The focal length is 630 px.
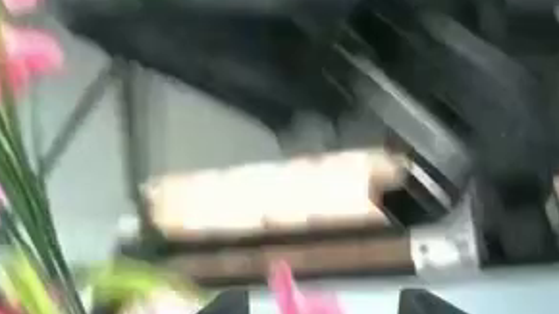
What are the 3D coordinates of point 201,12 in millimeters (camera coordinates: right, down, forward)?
(-24, -43, 193)

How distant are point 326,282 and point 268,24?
14.00 inches

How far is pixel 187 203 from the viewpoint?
66.6 cm

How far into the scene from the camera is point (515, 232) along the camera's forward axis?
466 millimetres

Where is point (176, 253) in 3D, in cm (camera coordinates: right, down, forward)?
(-10.0, 9.4, 59.6)

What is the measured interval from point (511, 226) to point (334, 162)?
0.759 feet

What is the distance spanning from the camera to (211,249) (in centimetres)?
58.8

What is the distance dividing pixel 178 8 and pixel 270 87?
38 mm

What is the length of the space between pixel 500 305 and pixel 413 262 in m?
0.078

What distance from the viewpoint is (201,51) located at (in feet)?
0.652

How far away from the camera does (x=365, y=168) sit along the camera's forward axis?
635 mm

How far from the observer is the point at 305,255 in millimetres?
547

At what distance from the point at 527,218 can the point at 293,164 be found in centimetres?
28.1

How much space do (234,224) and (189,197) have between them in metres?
0.090

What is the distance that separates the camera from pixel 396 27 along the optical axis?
8.01 inches

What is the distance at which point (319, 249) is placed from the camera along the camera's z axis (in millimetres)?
549

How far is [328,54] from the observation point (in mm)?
202

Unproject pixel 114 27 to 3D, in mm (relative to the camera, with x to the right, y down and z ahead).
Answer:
(-50, -39, 192)
